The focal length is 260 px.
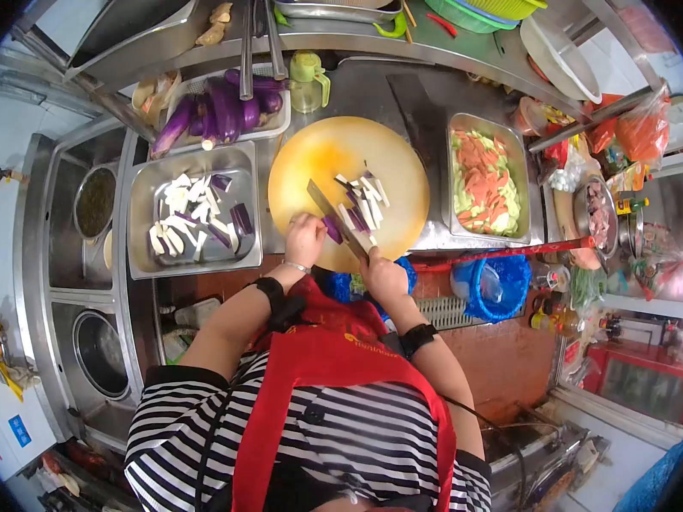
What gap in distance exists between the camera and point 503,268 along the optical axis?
1.272 metres

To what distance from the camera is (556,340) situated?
1.584 m

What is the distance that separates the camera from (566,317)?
1258 mm

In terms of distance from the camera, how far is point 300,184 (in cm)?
55.3

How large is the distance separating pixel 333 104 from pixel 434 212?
377 mm

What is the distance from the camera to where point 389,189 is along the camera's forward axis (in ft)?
1.889

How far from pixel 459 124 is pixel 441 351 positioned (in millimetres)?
585

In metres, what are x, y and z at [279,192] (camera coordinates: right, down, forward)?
(-0.136, -0.140, 0.551)

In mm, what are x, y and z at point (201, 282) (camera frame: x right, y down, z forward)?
(-811, 152, 1359)

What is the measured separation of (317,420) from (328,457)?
0.037 m

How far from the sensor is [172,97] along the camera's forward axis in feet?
1.564

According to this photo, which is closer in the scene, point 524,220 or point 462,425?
point 462,425

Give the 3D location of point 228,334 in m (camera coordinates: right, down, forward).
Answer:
(-0.150, 0.104, 0.314)

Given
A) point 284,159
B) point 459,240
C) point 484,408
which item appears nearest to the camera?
point 284,159

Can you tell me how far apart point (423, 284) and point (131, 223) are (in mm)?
1392

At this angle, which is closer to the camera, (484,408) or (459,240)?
(459,240)

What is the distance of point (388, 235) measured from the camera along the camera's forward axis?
576 mm

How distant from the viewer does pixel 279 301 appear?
429 mm

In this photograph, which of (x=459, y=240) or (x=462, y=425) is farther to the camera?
(x=459, y=240)

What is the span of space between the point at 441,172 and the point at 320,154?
308 mm

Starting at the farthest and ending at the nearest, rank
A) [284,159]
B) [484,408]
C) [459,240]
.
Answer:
[484,408]
[459,240]
[284,159]

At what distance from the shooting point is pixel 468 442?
0.243 m

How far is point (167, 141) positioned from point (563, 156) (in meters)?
1.088
